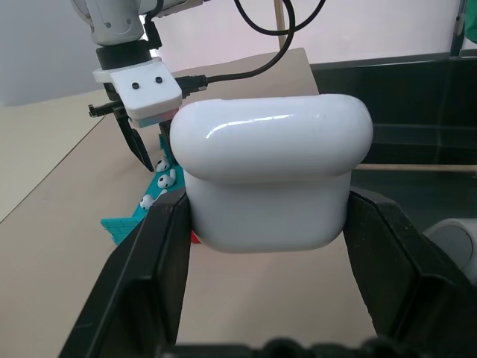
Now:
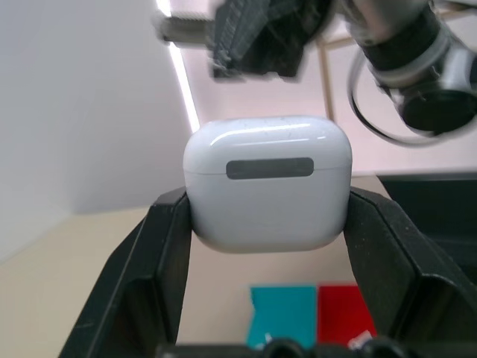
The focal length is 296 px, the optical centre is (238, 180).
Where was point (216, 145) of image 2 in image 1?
moved
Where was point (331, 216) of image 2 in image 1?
moved
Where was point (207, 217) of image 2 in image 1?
moved
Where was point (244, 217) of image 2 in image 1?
moved
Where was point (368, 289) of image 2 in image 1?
on the gripper
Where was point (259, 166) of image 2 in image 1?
moved
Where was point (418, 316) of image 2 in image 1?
on the gripper
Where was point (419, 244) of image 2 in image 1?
on the gripper
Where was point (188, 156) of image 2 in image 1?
moved
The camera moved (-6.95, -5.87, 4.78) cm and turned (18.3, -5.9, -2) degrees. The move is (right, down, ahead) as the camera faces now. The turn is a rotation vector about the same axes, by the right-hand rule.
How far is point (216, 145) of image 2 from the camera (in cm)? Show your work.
Same point in image 1: it moved, so can't triangulate
Estimated depth ~ 8.2 cm
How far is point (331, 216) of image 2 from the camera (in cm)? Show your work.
Same point in image 1: it moved, so can't triangulate
Estimated depth ~ 8.7 cm
